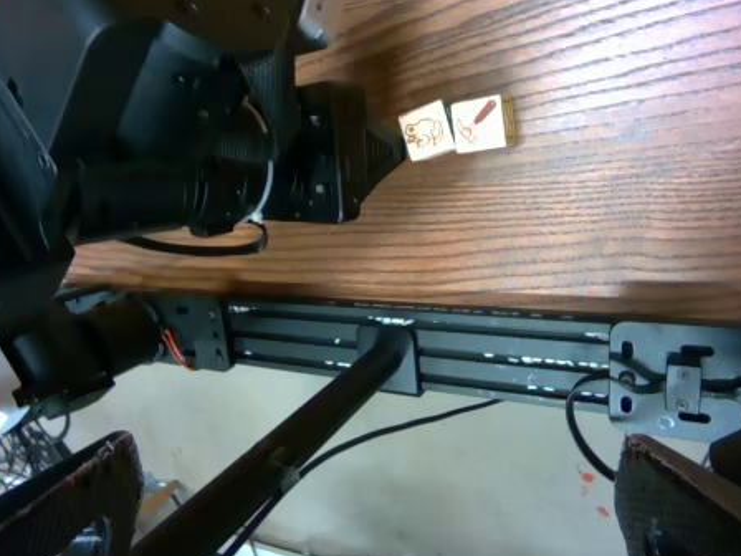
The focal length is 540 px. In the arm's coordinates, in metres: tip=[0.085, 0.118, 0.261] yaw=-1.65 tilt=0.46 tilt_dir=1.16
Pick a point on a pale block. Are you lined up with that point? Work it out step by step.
Pale block: pixel (425, 126)
Spot straight below the gripper: (564, 212)
Gap right in the image ≈ -0.083 m
Gap up in the image ≈ 0.050 m
Image right, in the arm's axes = (cos(yaw), sin(yaw)) = (cos(-1.65), sin(-1.65)) = (-0.079, -0.997)
Image up, in the arm's axes = (-sin(yaw), cos(yaw)) = (0.997, -0.079)
Move = gap right · image right + gap up · image up = -0.083 · (-0.079, -0.997) + 0.050 · (0.997, -0.079) = (0.056, 0.079) m
Target = tip + move = (0.085, 0.118) + (0.056, 0.079) = (0.141, 0.197) m
Length of the move = √(0.056² + 0.079²) = 0.097 m
Lined up (within 0.02 m)? 0.097 ≥ 0.02, so no
